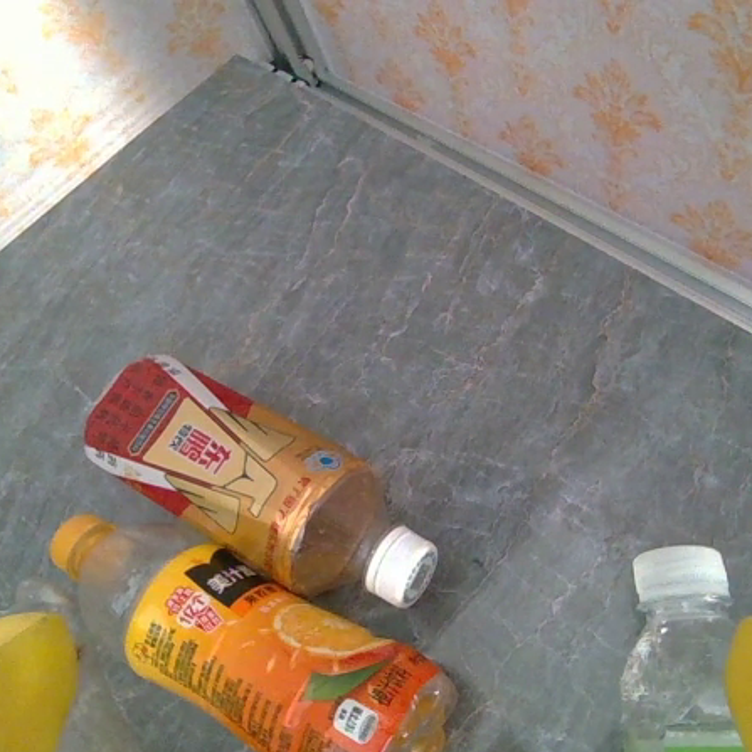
How far must I translate sideways so my jaws align with the green-label bottle at pixel (680, 690)? -> right: 91 millimetres
tell me up or down in the wrist image to point at the green-label bottle at pixel (680, 690) -> down
For a student exercise: find the displacement, in the gripper frame, from the fingertips to the orange-label bottle at pixel (275, 682). -> left: 46 millimetres / down: 125 millimetres / forward: 101 millimetres
Is the green-label bottle at pixel (680, 690) still farther away than 180 millimetres along the line the tool tip is pointing? Return a boolean. -> false
What's the approach-axis offset to the red-and-gold bottle at pixel (233, 480) from the fingertips? -> 169 millimetres
How far must the arm move sideways so the gripper is aligned with the red-and-gold bottle at pixel (233, 480)? -> left: 71 millimetres
